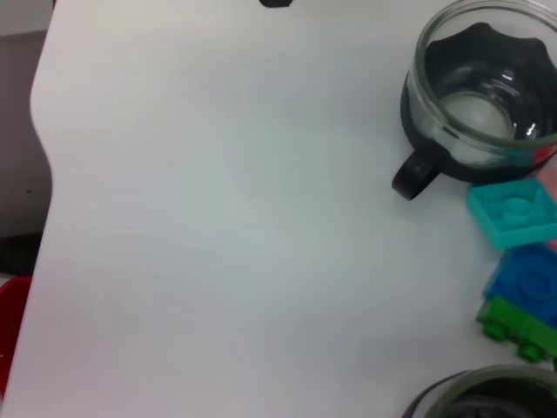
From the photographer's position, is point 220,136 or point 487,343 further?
point 220,136

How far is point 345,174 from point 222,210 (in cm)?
6.2

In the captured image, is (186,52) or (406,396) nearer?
(406,396)

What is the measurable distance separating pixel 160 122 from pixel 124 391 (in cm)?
12.8

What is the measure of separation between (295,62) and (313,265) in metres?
0.11

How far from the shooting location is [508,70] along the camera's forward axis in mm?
252

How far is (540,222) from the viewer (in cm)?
22.5

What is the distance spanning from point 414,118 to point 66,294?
171 mm

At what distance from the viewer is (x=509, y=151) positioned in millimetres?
209

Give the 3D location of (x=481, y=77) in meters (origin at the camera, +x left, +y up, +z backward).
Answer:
(-0.096, 0.065, -0.259)

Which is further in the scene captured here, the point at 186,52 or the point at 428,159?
the point at 186,52

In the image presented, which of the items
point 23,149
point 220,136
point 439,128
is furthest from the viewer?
point 23,149

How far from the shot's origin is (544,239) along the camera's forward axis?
0.735 ft

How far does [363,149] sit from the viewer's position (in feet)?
0.85

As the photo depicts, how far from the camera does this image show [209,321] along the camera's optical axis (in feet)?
0.76

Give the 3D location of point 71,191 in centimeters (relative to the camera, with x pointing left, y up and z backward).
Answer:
(10.1, 1.0, -25.4)

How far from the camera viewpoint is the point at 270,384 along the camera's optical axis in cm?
22.1

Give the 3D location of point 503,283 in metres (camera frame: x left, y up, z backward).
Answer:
(-0.092, -0.030, -0.222)

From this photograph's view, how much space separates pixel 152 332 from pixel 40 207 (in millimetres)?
766

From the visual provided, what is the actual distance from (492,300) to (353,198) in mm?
74

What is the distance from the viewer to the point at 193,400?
21.9cm

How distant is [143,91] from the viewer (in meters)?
0.27

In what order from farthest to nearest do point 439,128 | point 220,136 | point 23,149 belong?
point 23,149 → point 220,136 → point 439,128
